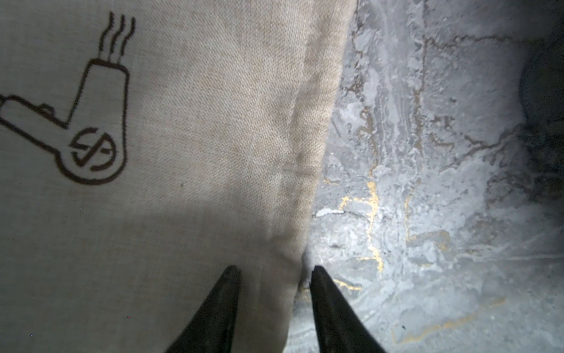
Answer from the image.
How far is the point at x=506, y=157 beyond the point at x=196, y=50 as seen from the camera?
0.9 inches.
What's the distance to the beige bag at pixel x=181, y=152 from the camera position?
3.6 inches.
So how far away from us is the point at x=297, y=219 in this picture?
3.9 inches.
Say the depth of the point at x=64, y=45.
3.3 inches.
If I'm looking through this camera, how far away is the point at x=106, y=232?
3.5 inches.
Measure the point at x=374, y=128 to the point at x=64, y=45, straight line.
5.9 inches.
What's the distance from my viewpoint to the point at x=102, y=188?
3.5 inches.
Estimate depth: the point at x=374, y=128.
4.1 inches.
